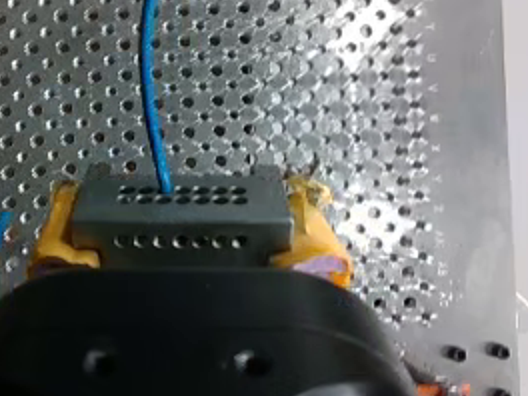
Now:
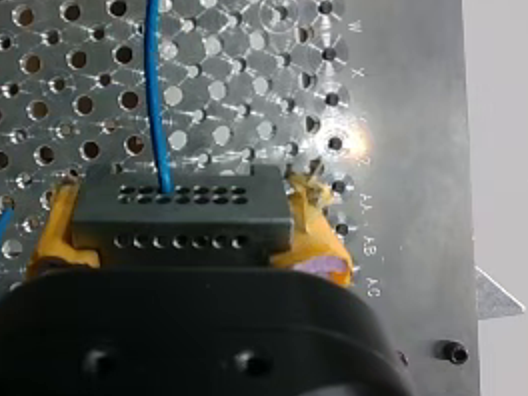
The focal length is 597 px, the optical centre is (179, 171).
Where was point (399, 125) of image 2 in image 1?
[463, 185]
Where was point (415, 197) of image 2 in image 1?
[473, 236]
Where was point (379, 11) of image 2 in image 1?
[450, 108]
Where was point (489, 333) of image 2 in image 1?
[525, 341]
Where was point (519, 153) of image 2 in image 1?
out of view
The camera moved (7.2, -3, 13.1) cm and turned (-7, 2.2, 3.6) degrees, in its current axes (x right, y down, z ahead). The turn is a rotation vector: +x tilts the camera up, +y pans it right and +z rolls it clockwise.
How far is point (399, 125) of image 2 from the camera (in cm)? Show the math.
In image 1: (463, 185)
Lens distortion: small
Corrected for the turn = (463, 185) rotated by (7, -2.2, -3.6) degrees = (435, 95)
Parallax in x = 435 - 399 = 36 px
Pixels from centre = 435 - 179 = 256 px
Depth = (focal length * move right - pixels from centre * move ahead) / parallax = (597 * 7.2 - 256 * 13.1) / 36 = (4298.4 - 3353.6) / 36 = 944.8 / 36 = 26.2 cm
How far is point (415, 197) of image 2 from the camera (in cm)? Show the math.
In image 1: (473, 236)
Lens distortion: small
Corrected for the turn = (473, 236) rotated by (7, -2.2, -3.6) degrees = (445, 145)
Parallax in y = 145 - 197 = -52 px
Pixels from centre = 145 - 171 = -26 px
Depth = (focal length * move down - pixels from centre * move ahead) / parallax = (597 * (-3) - (-26) * 13.1) / (-52) = (-1791 - (-340.6)) / (-52) = -1450.4 / (-52) = 27.9 cm
